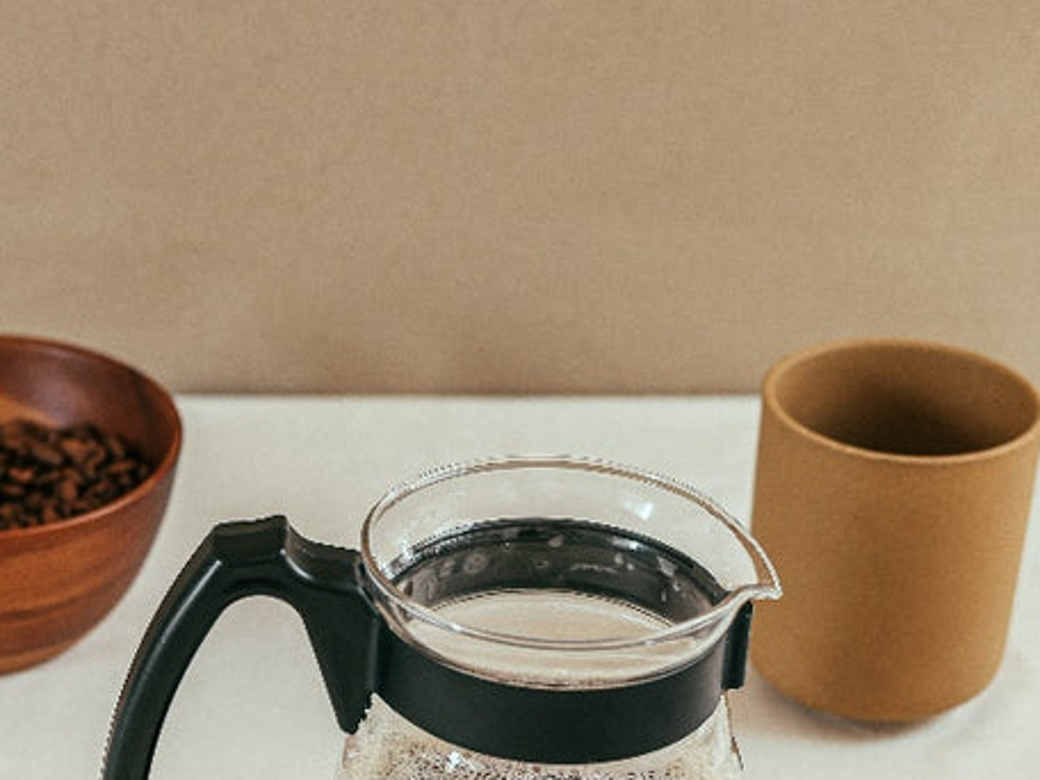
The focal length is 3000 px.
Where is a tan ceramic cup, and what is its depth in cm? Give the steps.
Position in the image: (890, 523)
Edge pixels: (870, 719), (915, 343)
Size in the image = sqrt((915 - 870)^2 + (719 - 343)^2) = 379 px
True size ≈ 10.5 cm
Depth = focal length * true size / size in the image = 3000 * 10.5 / 379 = 83.1 cm
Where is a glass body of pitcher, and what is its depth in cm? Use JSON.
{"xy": [512, 776], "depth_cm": 69.4}
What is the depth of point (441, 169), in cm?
96.9
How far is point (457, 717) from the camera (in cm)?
68.4
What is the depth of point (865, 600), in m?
0.824
